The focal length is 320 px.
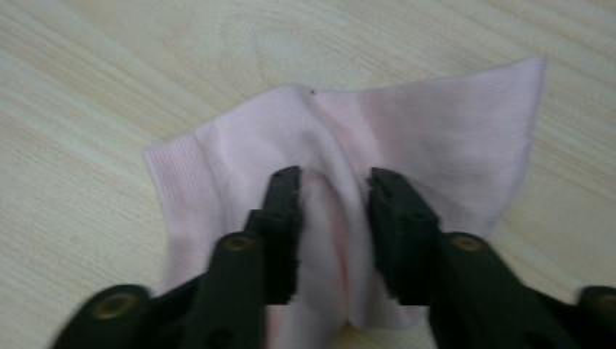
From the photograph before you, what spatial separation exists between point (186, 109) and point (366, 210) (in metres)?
0.07

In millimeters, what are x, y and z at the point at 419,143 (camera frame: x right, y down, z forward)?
(33, -9, 93)

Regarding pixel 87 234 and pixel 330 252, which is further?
pixel 87 234

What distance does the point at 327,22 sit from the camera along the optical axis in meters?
0.12

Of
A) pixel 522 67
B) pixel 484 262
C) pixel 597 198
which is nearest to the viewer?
pixel 484 262

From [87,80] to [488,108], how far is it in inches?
5.46

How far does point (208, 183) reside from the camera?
9.6 cm

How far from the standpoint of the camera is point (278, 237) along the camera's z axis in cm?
7.2

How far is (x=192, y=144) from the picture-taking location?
0.327ft

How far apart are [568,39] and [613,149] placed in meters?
0.04

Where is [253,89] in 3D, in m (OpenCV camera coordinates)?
(-0.020, -0.031, 0.117)

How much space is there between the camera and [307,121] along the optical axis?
9.4cm

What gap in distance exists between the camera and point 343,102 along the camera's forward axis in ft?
0.33

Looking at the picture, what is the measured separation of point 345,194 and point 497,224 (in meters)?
0.06

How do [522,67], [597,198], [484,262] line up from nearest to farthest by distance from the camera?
[484,262]
[522,67]
[597,198]

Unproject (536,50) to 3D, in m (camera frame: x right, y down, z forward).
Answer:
(0.084, -0.045, 0.115)

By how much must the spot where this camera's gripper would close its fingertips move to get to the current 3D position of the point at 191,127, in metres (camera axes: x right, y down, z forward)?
(-0.051, -0.024, 0.003)

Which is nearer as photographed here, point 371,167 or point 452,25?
point 371,167

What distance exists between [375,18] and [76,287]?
0.15 m

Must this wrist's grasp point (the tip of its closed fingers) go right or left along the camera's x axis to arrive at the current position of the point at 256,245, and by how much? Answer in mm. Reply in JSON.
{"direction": "left", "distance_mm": 20}

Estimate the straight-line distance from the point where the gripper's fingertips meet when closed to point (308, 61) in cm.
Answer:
4.9

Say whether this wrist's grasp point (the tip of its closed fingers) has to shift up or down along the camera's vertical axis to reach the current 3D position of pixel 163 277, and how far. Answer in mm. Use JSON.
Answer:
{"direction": "down", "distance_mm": 28}

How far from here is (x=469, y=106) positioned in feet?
0.30

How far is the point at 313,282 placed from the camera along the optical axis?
0.09 m

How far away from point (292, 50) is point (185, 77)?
0.136 feet

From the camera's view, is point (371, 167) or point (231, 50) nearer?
point (371, 167)

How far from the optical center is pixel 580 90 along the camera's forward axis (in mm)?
114
